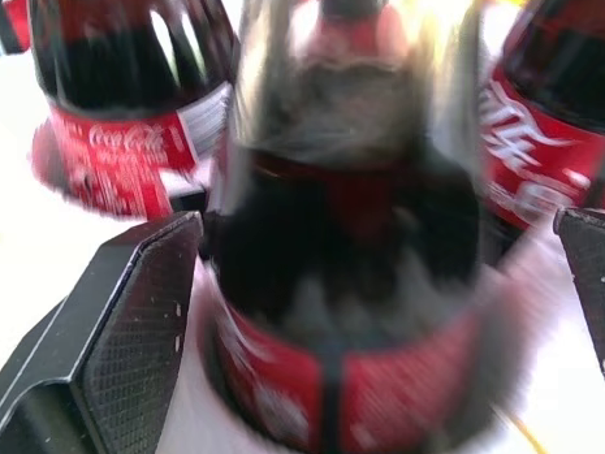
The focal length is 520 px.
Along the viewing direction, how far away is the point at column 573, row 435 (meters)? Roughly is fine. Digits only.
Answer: 0.09
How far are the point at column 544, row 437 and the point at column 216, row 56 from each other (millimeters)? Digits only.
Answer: 104
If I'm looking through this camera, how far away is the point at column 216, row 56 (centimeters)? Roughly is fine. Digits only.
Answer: 12
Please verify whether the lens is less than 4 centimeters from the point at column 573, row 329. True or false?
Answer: false
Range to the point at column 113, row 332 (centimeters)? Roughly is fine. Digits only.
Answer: 7
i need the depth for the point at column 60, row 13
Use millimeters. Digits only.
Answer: 109
